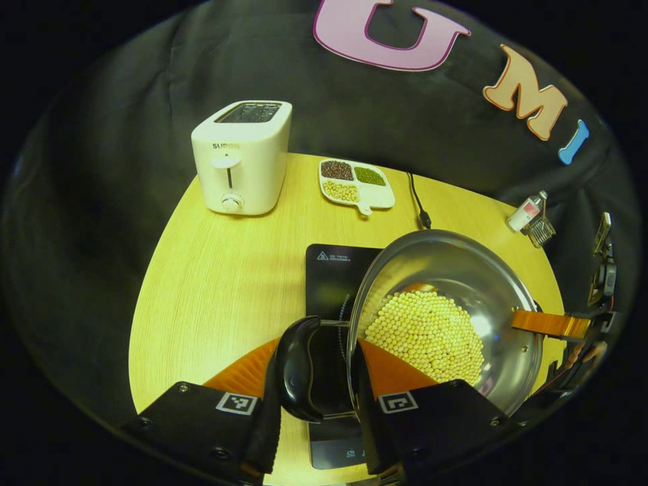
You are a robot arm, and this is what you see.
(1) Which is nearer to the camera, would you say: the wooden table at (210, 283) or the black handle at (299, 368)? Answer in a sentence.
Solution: Pretty sure it's the black handle.
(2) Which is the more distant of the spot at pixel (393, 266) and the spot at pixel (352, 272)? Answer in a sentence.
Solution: The farther one is the spot at pixel (352, 272).
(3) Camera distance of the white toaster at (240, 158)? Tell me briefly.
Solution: Around 23.7 centimeters.
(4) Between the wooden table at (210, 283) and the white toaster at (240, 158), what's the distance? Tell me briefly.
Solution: Close to 18.4 centimeters.
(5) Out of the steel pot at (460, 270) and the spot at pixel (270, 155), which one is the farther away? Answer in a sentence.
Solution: The spot at pixel (270, 155), it's more distant.
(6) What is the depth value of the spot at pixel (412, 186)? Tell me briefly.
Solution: Depth: 47.3 centimeters.
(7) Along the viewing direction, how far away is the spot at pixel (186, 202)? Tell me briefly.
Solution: 31.6 centimeters.
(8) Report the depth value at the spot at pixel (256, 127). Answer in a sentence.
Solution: I'd say 21.9 centimeters.
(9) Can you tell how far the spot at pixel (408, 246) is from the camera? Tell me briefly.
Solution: Approximately 17.5 centimeters.
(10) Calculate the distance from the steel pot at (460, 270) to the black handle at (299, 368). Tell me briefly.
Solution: approx 20.9 centimeters
